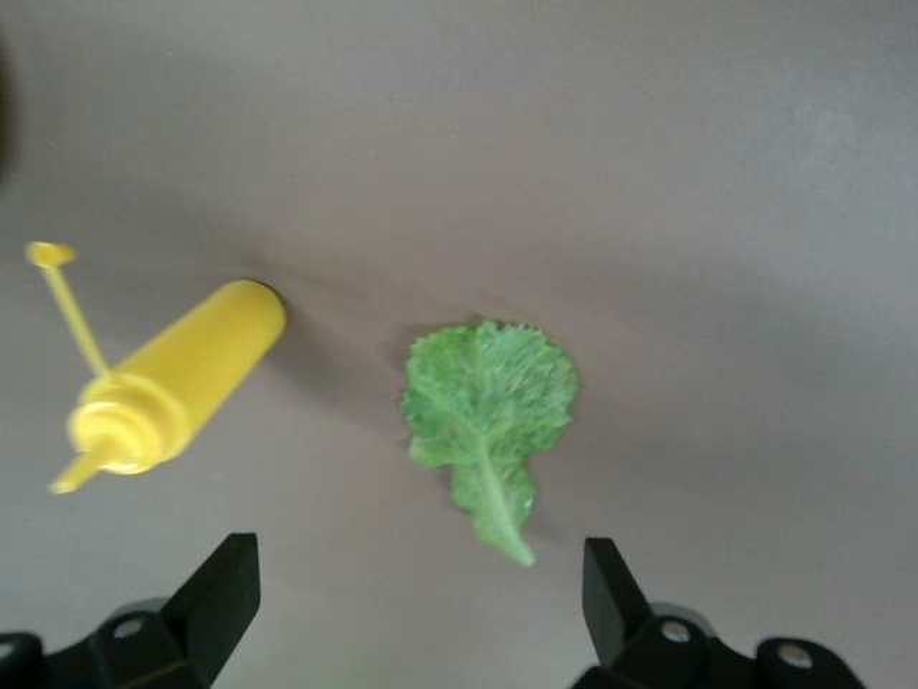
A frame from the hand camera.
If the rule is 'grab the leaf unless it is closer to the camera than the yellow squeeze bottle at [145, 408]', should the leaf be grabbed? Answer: Yes
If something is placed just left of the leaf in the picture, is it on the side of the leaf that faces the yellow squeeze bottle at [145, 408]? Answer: Yes
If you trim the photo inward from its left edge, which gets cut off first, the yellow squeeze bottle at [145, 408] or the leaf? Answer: The yellow squeeze bottle
